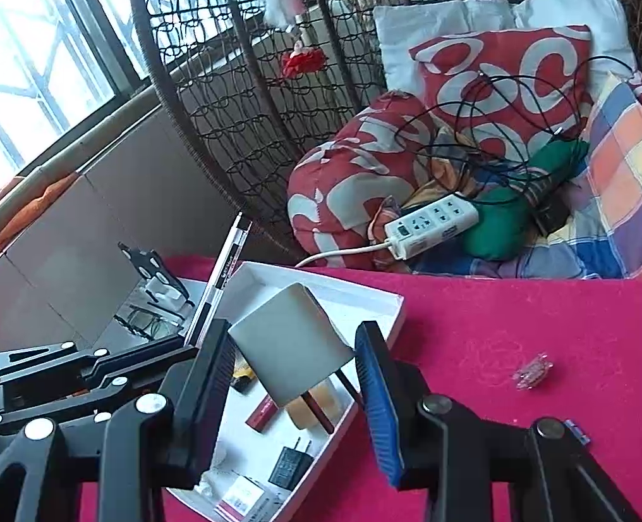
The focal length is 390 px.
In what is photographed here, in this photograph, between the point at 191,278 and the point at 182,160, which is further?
the point at 182,160

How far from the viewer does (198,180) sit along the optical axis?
0.789 metres

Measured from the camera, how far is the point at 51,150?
2.044ft

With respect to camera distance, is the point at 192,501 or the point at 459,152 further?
the point at 459,152

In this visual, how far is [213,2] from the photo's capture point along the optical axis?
57.4 cm

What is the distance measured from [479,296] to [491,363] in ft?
0.300

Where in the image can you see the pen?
(229, 262)

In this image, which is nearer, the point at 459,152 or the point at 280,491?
the point at 280,491

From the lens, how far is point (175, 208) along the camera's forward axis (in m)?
0.746

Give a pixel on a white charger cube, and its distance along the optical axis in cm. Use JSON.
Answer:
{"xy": [292, 348], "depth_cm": 11.1}

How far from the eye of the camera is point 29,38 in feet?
1.900

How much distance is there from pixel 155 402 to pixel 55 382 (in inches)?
5.57

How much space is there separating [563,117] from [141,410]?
781 mm

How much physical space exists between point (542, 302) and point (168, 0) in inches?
27.33

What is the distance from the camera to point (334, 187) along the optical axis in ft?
1.831

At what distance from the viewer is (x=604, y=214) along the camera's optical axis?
44.3cm

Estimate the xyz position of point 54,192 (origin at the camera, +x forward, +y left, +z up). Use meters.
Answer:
(0.525, 0.437, 0.104)

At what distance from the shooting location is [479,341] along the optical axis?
0.397 meters

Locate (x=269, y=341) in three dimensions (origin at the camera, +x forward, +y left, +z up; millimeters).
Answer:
(111, 15, -24)
